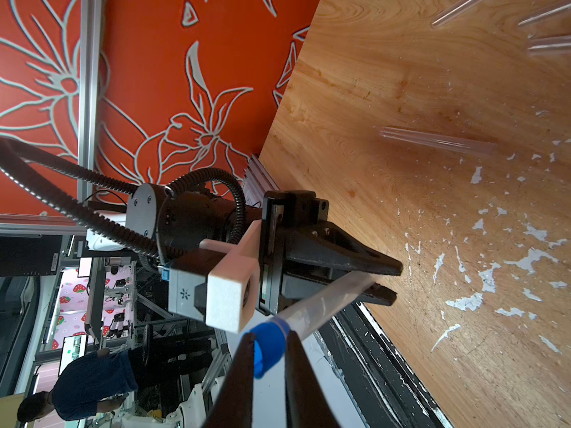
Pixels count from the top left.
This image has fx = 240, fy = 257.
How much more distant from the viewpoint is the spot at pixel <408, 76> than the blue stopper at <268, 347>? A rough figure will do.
264 millimeters
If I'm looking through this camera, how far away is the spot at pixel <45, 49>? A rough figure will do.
415 millimeters
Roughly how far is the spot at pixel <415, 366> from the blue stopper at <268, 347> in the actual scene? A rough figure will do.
328 millimeters
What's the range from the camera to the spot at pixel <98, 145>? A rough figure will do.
544 millimeters
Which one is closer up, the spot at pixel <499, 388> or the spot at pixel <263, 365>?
the spot at pixel <263, 365>
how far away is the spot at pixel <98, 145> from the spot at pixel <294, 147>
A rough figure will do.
467 millimeters
